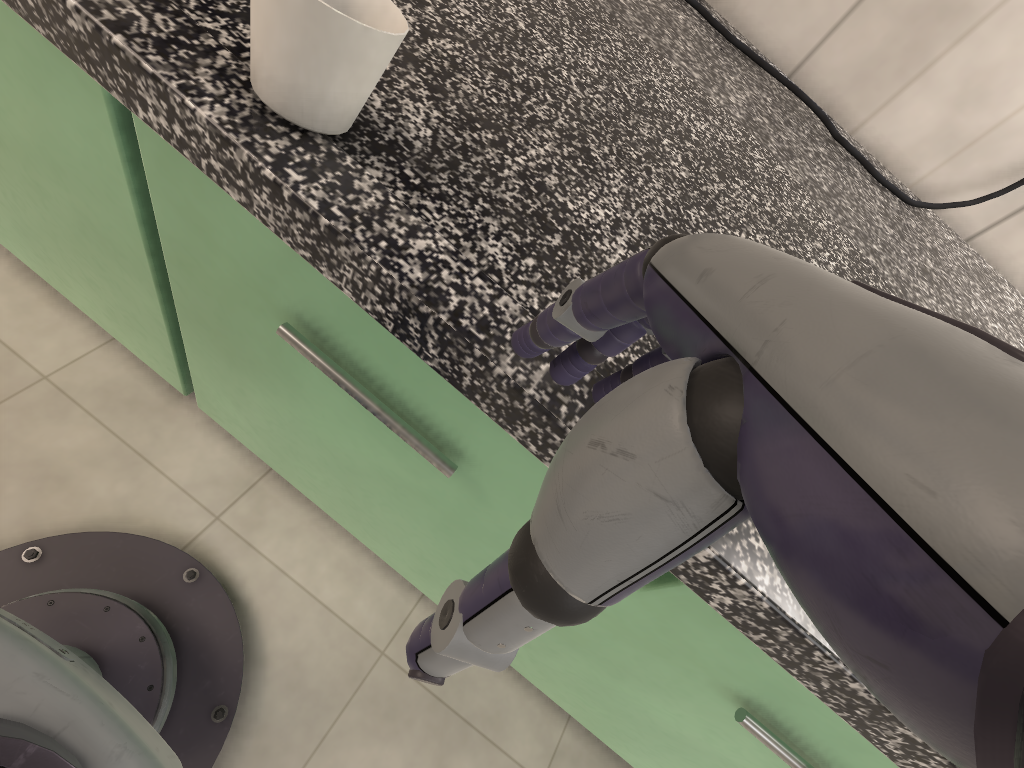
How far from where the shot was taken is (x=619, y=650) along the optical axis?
721mm

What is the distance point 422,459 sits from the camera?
650 millimetres

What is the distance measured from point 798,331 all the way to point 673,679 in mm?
771

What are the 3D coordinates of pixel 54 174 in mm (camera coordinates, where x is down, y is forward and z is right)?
(-289, 672, -630)

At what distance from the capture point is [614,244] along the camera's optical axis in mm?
504

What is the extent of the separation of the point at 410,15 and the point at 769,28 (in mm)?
900

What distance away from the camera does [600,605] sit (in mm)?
98

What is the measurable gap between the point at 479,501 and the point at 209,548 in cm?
69.4

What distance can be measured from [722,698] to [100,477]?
1.163m

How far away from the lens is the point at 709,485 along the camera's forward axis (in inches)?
3.04

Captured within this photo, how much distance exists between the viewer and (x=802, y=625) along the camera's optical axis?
1.222ft

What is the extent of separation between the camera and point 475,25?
580 mm

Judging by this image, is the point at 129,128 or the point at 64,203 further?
the point at 64,203

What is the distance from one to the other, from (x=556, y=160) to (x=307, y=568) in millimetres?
959

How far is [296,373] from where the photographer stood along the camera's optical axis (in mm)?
682

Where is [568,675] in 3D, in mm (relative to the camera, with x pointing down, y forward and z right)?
(554, 927, 107)

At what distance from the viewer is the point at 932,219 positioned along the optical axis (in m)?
1.031

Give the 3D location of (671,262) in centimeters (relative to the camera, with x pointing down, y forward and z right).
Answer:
(-2.8, 11.2, 3.6)

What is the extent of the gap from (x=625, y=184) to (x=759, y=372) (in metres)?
0.552

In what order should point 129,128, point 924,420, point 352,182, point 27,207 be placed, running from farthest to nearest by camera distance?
point 27,207 > point 129,128 > point 352,182 > point 924,420

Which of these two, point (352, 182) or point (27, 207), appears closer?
point (352, 182)

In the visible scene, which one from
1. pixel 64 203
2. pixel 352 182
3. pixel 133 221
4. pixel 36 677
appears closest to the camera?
pixel 36 677

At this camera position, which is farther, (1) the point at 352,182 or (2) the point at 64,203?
(2) the point at 64,203
